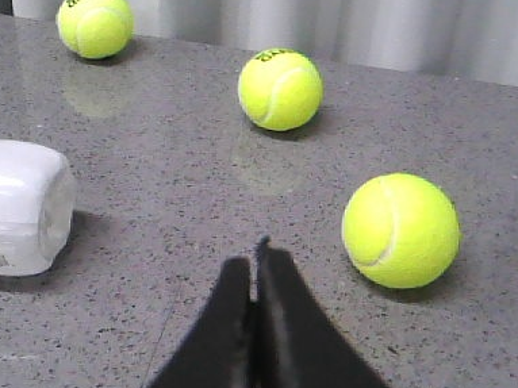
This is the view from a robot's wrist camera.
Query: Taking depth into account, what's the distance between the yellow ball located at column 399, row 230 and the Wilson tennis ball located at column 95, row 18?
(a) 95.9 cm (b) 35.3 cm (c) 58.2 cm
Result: (b) 35.3 cm
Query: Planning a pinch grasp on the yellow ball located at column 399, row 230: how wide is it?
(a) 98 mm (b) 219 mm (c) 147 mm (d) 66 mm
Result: (d) 66 mm
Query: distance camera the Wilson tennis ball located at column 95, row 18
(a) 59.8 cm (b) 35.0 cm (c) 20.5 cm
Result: (a) 59.8 cm
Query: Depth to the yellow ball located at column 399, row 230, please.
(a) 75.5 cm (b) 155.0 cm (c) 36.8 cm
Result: (c) 36.8 cm
